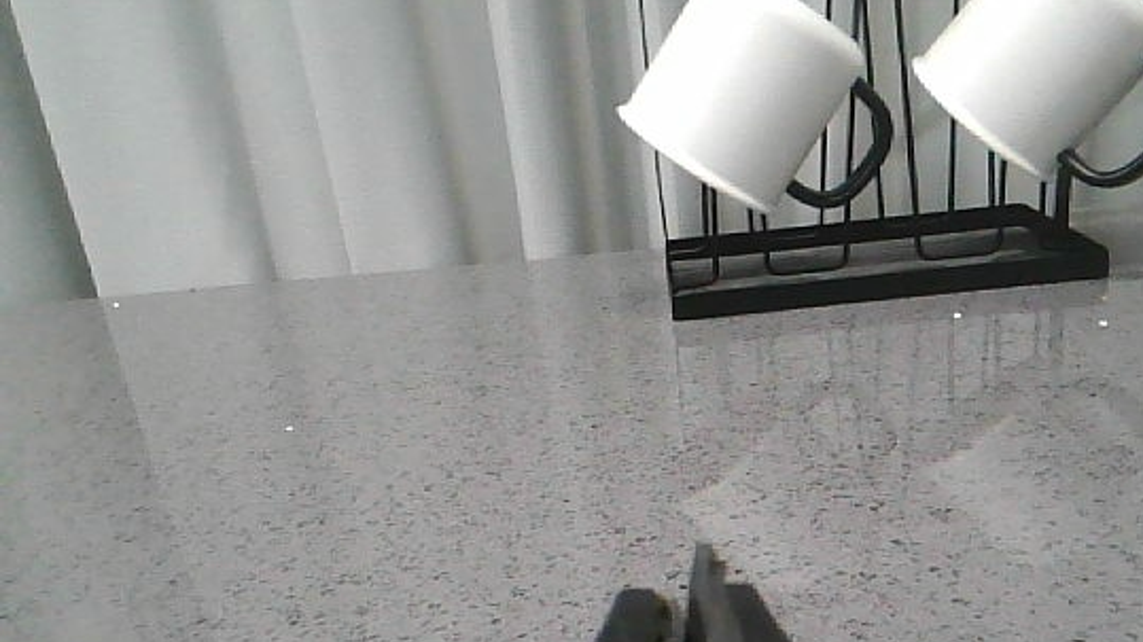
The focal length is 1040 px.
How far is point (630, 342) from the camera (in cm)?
52.9
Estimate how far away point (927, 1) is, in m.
0.615
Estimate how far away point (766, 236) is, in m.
0.640
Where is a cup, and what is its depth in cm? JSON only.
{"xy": [743, 90], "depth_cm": 47.1}
